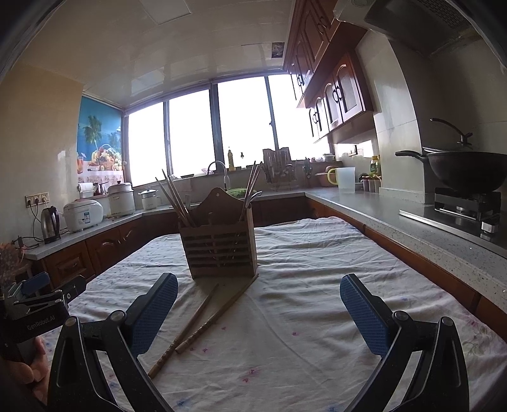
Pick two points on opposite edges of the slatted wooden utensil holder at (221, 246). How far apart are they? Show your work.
Actual size: about 19.2 cm
Edges: (212, 189), (222, 276)
Apparent size = sqrt((222 - 212)^2 + (276 - 189)^2) = 88 px
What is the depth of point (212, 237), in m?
0.38
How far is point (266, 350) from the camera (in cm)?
19.3
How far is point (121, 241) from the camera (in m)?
1.23
